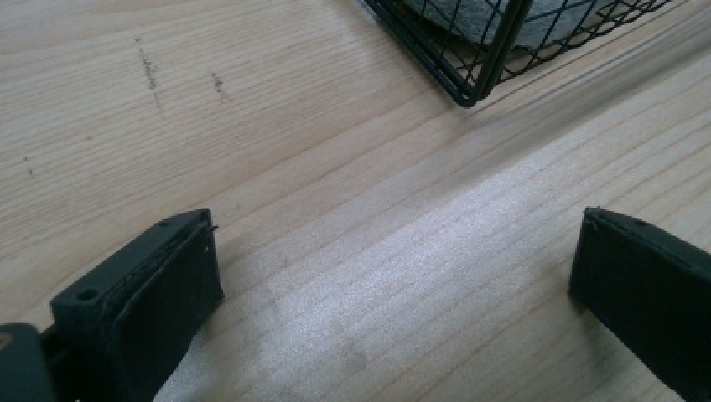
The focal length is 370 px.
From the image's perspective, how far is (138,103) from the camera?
129mm

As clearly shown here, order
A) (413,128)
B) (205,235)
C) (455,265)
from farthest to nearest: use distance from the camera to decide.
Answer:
(413,128) → (455,265) → (205,235)

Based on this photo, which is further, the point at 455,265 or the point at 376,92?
the point at 376,92

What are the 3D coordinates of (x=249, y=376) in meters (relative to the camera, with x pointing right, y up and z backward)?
(-0.027, -0.044, -0.090)

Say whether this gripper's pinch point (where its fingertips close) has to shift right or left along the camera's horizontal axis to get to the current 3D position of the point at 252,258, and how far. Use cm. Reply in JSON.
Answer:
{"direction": "left", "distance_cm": 3.9}

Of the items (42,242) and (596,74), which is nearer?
(42,242)

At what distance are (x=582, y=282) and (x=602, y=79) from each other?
87mm

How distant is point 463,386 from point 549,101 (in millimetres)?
99

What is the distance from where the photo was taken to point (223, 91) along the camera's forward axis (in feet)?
0.431

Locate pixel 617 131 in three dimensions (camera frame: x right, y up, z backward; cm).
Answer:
(8.9, 2.4, -12.2)

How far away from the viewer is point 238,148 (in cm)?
12.1

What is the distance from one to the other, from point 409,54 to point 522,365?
11.1 centimetres

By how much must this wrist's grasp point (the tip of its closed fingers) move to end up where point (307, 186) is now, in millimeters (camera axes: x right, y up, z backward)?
(-25, 12, 0)

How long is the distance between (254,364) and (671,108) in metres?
0.158

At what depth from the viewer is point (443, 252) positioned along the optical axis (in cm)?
10.4

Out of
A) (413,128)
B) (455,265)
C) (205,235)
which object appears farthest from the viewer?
(413,128)

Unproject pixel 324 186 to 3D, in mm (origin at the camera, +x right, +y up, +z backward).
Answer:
(-10, 5, -114)

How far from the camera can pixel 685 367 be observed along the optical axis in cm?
6.3

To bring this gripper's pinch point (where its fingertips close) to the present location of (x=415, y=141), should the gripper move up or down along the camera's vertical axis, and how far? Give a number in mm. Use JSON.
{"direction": "up", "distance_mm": 27}

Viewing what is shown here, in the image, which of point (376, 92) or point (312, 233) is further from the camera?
point (376, 92)

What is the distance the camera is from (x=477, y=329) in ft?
0.311

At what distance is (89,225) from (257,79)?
73 millimetres

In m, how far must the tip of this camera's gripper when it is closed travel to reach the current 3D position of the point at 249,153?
0.051

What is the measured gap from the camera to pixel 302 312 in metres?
0.097

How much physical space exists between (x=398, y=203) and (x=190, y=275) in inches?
2.43

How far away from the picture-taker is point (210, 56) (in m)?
0.139

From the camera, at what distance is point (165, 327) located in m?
0.066
